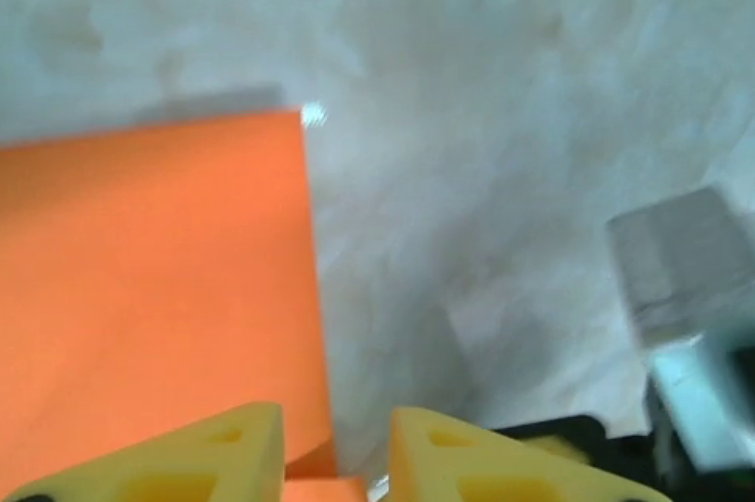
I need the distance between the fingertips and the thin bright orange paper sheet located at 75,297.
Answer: I'd put it at 0.073 meters.
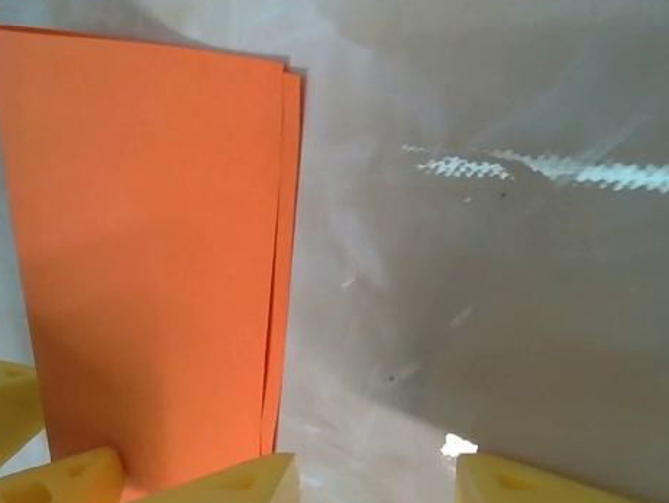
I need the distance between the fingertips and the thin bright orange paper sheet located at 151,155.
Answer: I'd put it at 0.085 meters.
